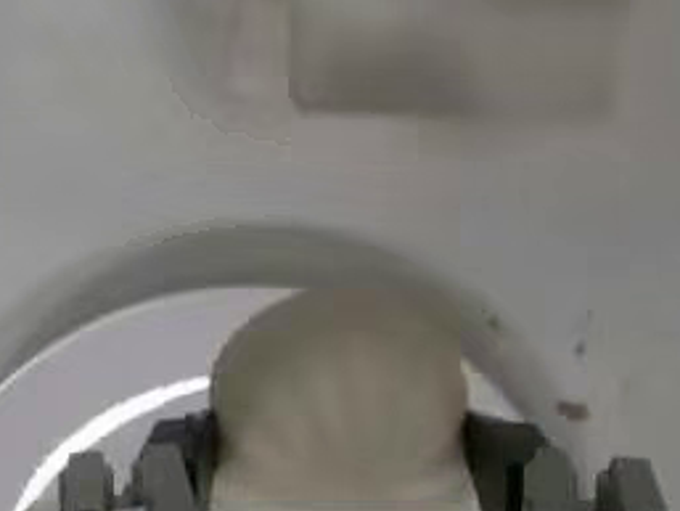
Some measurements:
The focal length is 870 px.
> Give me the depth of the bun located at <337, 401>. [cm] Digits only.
23.4
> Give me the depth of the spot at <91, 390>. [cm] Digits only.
37.7
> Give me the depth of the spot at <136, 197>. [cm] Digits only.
39.0
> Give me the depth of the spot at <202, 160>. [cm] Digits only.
39.2
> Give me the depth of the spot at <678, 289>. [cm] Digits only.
42.7
